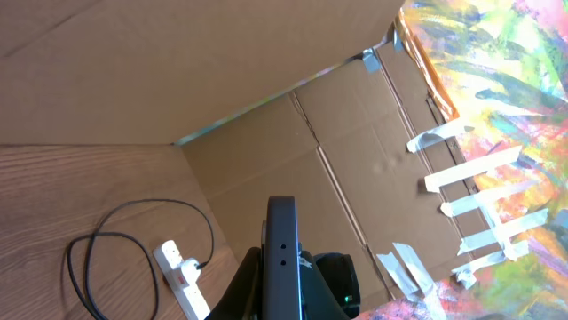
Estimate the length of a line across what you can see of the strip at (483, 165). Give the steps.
True size ≈ 31.5 cm
Endpoints: (426, 186), (519, 153)
Apparent size = sqrt((519 - 426)^2 + (186 - 153)^2) = 99 px
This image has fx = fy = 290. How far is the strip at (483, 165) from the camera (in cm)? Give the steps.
Depth = focal length * true size / apparent size = 290 * 31.5 / 99 = 92.3 cm
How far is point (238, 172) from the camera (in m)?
1.011
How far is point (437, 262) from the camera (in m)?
0.964
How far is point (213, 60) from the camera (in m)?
0.485
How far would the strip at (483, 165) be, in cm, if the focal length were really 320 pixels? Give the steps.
Depth = focal length * true size / apparent size = 320 * 31.5 / 99 = 101.8 cm
